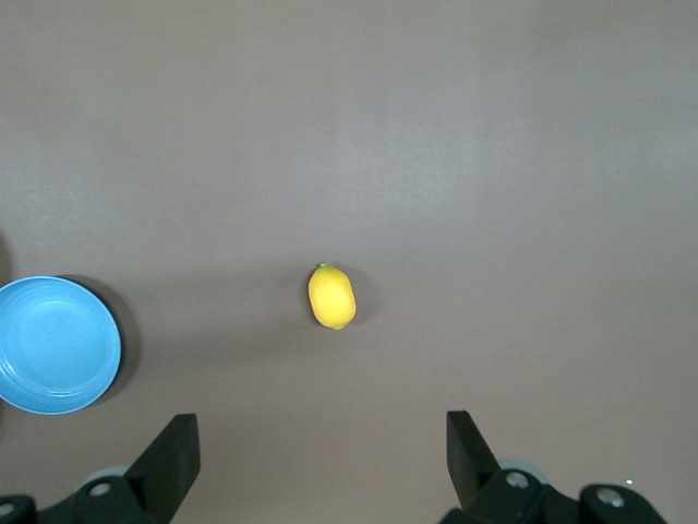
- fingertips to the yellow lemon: 0.386m.
